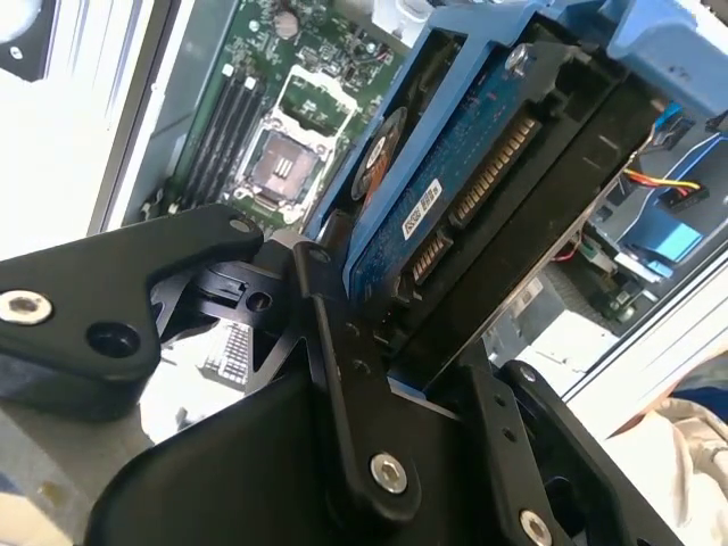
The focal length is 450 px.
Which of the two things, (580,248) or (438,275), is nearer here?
(438,275)

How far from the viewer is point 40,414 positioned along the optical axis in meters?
0.06

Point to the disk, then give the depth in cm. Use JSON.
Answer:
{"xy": [455, 193], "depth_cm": 9.5}

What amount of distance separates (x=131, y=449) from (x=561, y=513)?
86 mm

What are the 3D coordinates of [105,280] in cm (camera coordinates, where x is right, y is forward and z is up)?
(-4.3, 7.4, -0.2)

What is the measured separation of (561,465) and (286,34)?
1.327ft

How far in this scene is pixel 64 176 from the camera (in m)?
0.49

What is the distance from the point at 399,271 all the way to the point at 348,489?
0.175ft

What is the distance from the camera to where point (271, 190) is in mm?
467

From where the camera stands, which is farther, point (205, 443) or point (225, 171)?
point (225, 171)

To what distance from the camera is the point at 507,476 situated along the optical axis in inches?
3.06

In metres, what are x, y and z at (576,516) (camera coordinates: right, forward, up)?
(0.044, 0.092, -0.051)

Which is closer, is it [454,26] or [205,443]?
[205,443]

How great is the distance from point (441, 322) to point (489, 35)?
6.8 centimetres

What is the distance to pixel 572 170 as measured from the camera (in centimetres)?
8.3

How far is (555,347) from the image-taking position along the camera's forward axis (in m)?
0.38

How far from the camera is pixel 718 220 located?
349 mm

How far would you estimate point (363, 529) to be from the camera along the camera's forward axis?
6.2cm
